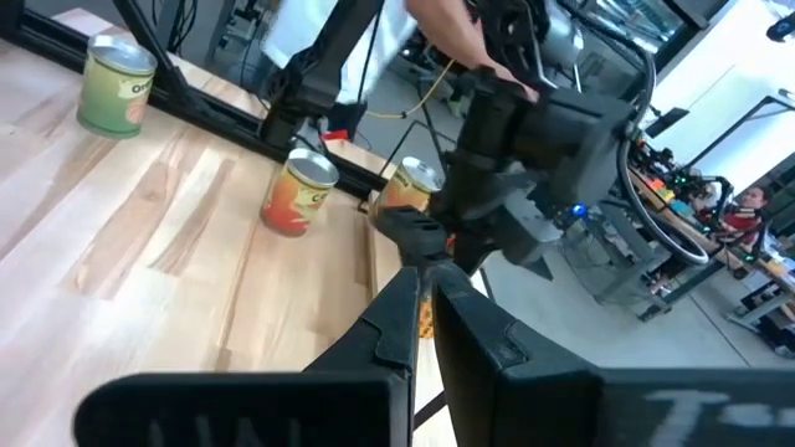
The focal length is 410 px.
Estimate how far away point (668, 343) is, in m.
3.232
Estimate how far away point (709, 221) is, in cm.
303.5
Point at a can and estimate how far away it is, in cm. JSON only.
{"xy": [119, 62], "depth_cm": 45.1}
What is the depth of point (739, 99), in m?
3.684
